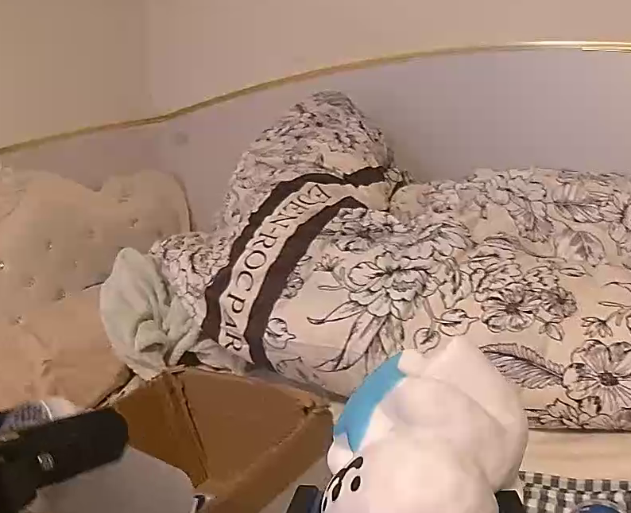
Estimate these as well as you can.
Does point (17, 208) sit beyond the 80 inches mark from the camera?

No

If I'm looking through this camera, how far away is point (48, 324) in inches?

34.7

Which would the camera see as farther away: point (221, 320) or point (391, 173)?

point (391, 173)

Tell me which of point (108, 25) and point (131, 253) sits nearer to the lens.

point (131, 253)

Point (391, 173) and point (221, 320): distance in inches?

22.6

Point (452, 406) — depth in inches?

3.9

